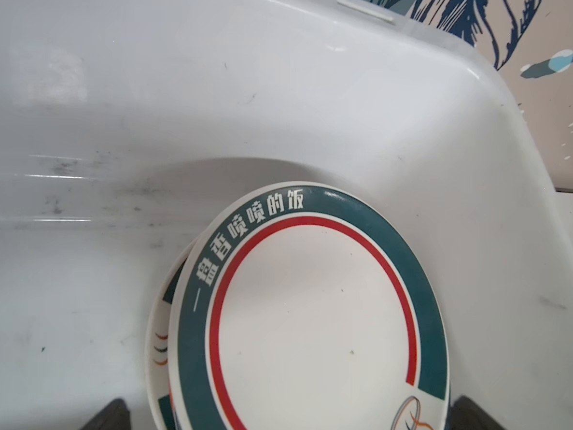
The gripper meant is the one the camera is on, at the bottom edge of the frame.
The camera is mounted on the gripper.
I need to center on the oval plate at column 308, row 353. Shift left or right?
Right
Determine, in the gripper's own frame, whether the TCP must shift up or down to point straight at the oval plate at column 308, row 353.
Down
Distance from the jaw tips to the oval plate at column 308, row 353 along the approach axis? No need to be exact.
0.08 metres
